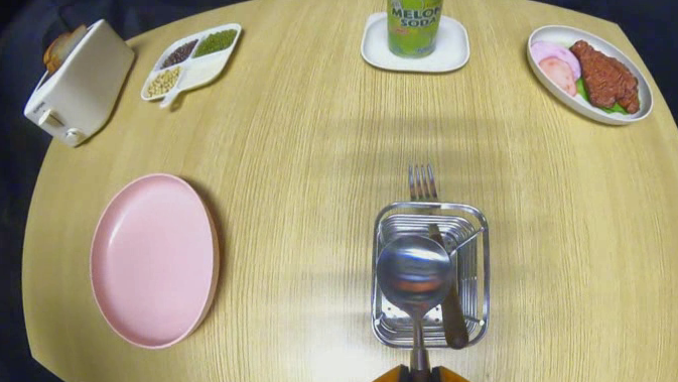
### Which one is more in the foreground, the white coaster at (377, 52) or the pink plate at (154, 259)?
The pink plate

### Estimate the distance from the camera to the divided snack tray at (196, 73).
Approx. 16.7 in

### does the camera sit more than 6.3 in from the fork at (424, 183)
True or false?
True

### which one closer to camera, the spot at (172, 60) or the spot at (460, 372)?
The spot at (460, 372)

